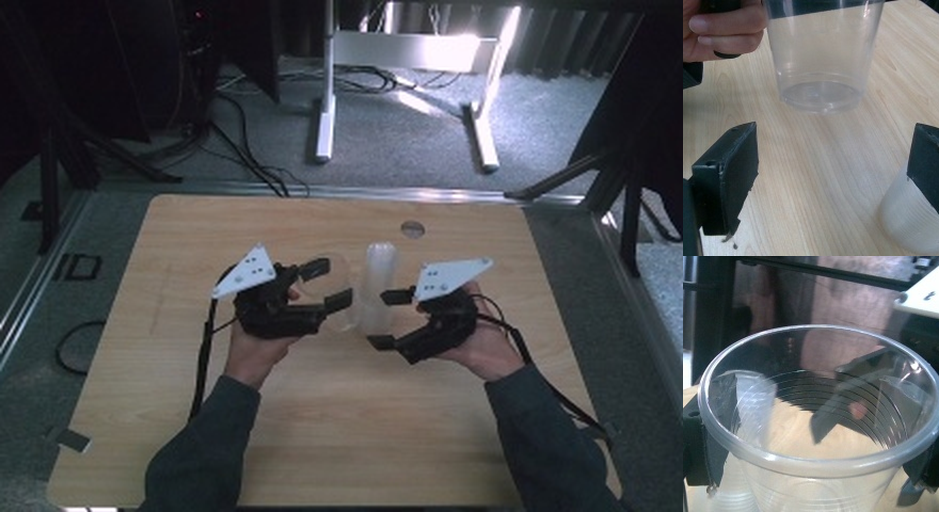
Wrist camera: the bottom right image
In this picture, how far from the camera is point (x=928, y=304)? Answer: 0.6 ft.
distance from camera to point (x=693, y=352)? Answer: 4.4 ft.
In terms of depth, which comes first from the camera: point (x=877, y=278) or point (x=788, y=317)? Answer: Point (x=877, y=278).
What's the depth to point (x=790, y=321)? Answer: 4.7 ft.
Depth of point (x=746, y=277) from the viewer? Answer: 4.7 ft.
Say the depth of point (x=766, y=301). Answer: 4.7 ft.
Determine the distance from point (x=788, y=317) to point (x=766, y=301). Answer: 0.6 ft.
